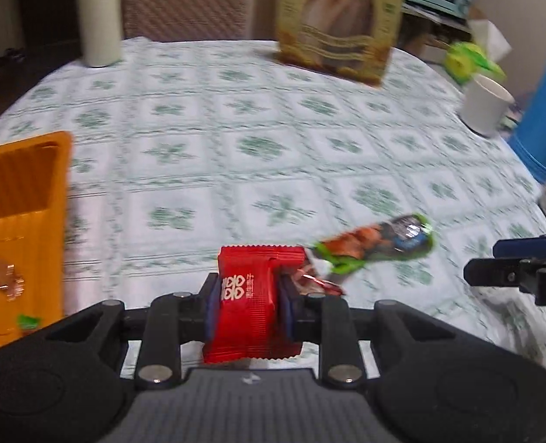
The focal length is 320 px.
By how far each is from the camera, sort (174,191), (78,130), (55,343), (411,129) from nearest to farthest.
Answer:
(55,343) → (174,191) → (78,130) → (411,129)

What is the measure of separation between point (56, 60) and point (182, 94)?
2.486m

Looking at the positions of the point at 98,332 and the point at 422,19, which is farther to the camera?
the point at 422,19

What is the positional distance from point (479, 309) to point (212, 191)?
277 millimetres

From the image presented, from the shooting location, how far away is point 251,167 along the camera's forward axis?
1.057ft

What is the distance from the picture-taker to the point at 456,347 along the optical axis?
0.214 feet

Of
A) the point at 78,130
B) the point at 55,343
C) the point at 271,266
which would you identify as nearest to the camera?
the point at 55,343

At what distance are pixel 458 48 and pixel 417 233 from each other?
2.018 feet

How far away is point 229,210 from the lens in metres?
0.284

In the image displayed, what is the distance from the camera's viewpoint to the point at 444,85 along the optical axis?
568 millimetres

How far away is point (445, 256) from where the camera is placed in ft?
0.938

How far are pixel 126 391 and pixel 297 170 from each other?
0.293m

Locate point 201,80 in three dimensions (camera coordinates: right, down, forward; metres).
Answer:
(-0.101, -0.203, 0.428)

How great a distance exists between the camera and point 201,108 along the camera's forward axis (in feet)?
1.248

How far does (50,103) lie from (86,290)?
1.028 ft

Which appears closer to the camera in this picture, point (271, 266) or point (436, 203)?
point (271, 266)

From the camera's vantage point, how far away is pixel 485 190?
0.365 metres

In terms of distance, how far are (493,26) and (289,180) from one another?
2.114 ft

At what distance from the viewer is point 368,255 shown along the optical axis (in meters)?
0.261

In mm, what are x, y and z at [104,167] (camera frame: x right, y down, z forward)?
(-171, -54, 295)

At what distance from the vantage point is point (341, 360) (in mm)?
68

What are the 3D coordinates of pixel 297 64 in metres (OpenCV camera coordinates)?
(0.044, -0.262, 0.497)

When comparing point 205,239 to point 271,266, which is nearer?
point 271,266
